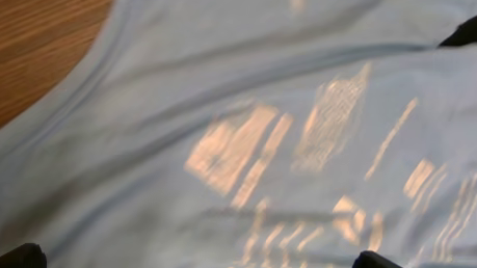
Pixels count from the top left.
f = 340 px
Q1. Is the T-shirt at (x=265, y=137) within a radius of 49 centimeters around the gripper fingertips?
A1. yes

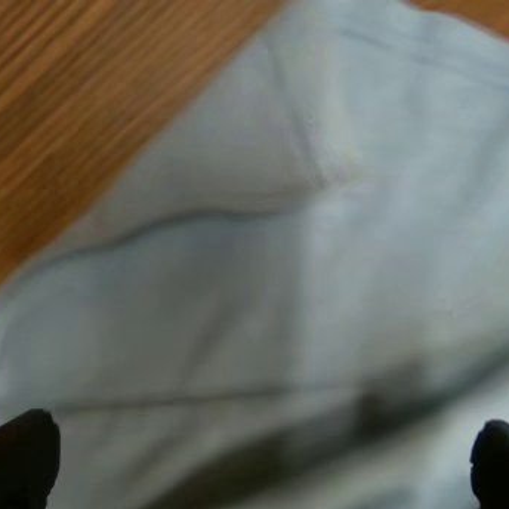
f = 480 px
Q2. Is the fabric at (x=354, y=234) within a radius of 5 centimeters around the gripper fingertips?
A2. no

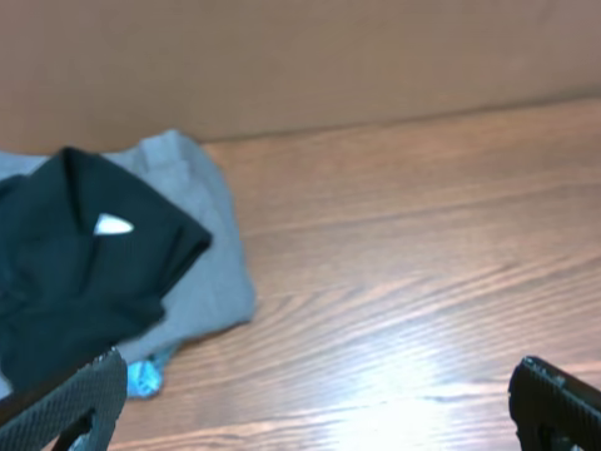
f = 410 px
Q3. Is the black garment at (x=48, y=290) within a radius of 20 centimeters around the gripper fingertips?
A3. no

